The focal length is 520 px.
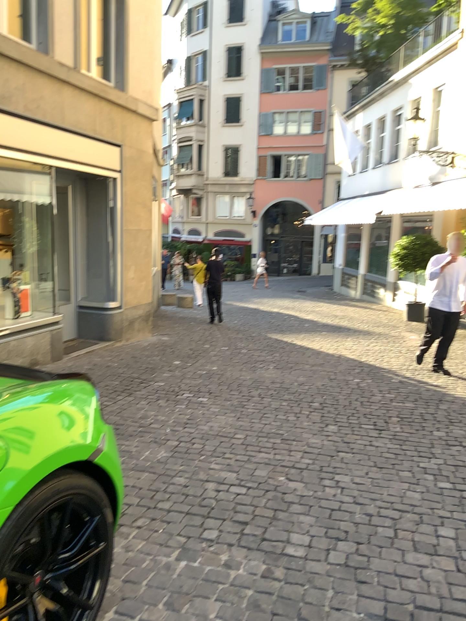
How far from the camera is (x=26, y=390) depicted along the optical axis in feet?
5.97

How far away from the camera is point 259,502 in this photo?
2.99 m

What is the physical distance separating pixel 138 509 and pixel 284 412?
197 cm

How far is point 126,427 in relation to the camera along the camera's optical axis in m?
4.06

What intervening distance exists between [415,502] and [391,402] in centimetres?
190

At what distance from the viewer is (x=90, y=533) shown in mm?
1901

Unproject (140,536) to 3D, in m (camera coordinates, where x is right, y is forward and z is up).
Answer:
(-0.46, 2.59, -1.16)

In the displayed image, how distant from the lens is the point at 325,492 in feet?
10.4

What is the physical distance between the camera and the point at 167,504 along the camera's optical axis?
9.61 feet

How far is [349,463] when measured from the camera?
3650 mm

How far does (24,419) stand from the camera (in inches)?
61.4

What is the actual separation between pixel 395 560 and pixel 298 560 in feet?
1.51

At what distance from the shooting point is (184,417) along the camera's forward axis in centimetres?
432

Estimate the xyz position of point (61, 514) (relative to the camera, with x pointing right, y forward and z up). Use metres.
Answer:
(-0.57, 1.72, -0.70)

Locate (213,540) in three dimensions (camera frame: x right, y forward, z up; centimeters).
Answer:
(-9, 256, -117)
